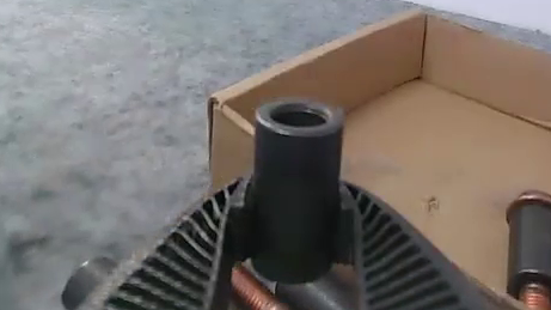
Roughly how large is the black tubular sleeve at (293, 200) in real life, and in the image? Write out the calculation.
True span ≈ 3.8 cm
Edges: (290, 283), (297, 100)
Span in pixels = sqrt((297 - 290)^2 + (283 - 100)^2) = 183 px
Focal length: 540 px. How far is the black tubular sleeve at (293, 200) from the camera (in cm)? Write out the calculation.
Depth = focal length * true span / span in pixels = 540 * 3.8 / 183 = 11.2 cm
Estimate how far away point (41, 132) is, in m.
0.243
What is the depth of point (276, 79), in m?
0.221
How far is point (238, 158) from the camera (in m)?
0.194
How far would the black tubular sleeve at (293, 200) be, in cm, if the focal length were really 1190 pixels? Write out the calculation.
Depth = focal length * true span / span in pixels = 1190 * 3.8 / 183 = 24.7 cm
